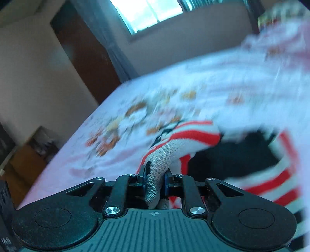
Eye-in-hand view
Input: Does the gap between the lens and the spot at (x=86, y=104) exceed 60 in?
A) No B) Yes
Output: B
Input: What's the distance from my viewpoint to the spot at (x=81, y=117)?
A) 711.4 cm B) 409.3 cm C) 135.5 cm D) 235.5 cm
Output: D
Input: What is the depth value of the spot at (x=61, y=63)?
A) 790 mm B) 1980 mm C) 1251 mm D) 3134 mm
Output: B
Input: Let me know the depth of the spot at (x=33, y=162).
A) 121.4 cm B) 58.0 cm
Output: A
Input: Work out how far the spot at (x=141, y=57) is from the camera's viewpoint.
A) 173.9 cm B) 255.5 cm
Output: A
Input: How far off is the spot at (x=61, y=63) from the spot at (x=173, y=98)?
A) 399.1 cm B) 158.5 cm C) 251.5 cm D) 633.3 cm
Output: C
